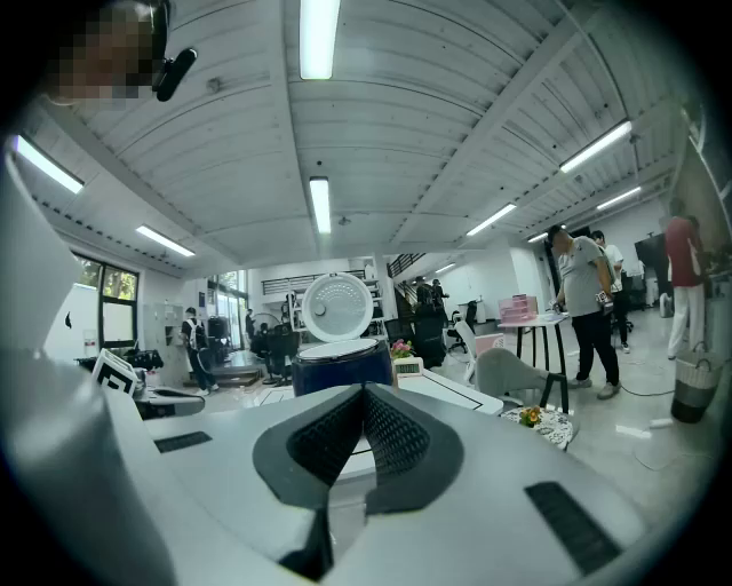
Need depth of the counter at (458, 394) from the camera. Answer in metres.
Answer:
0.47 meters.
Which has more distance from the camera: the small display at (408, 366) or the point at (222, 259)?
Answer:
The point at (222, 259).
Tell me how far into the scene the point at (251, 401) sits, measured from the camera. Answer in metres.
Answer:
2.12 meters.
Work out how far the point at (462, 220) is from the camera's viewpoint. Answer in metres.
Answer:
3.38 meters.
